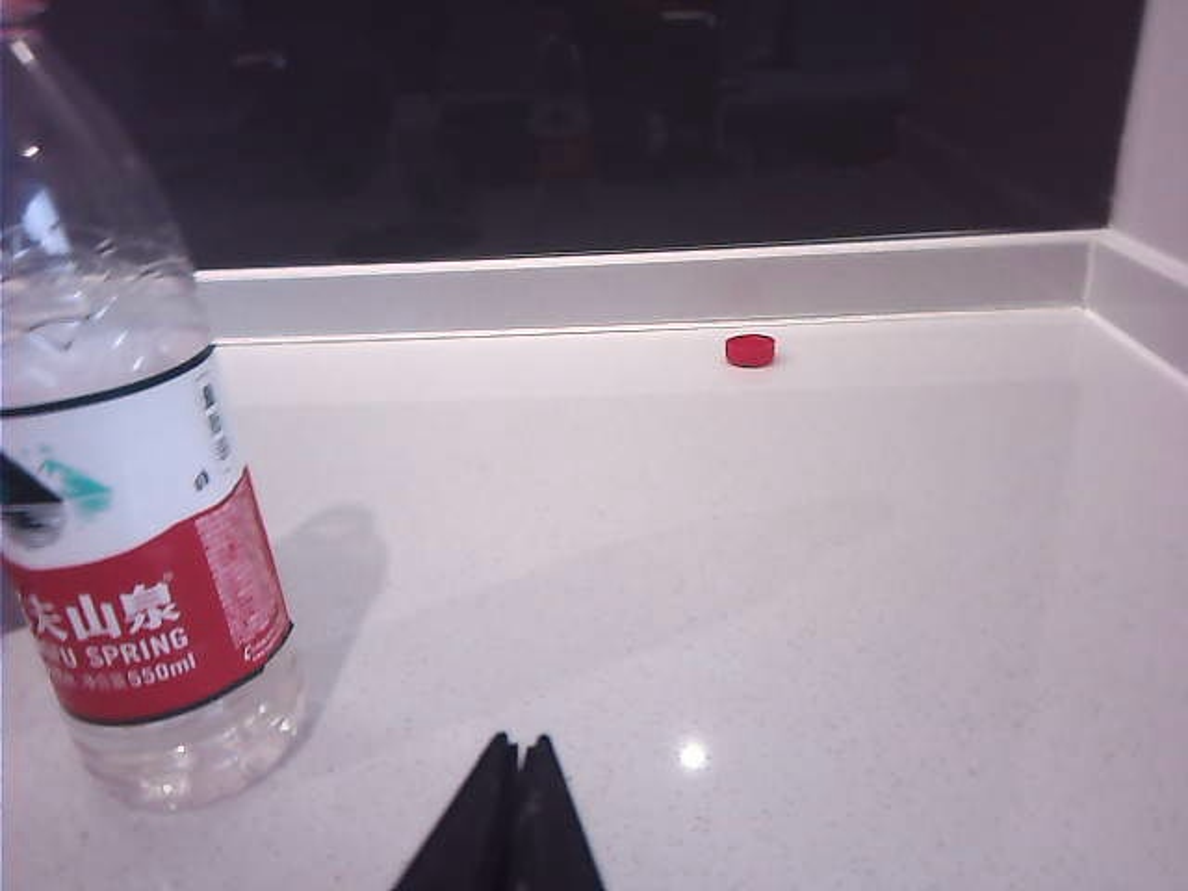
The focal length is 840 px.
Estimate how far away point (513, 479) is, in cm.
42.7
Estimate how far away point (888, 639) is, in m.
0.30
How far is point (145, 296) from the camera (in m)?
0.20
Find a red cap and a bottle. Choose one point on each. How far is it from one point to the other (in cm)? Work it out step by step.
Red cap: at (752, 351), depth ~ 56.3 cm
Bottle: at (138, 557), depth ~ 20.8 cm
Gap in the image plane ~ 23.1 cm
Depth gap = 56.3 - 20.8 = 35.5 cm
Straight-line distance = sqrt(gap in the image plane**2 + depth gap**2) = sqrt(23.1**2 + 35.5**2) = 42.4 cm
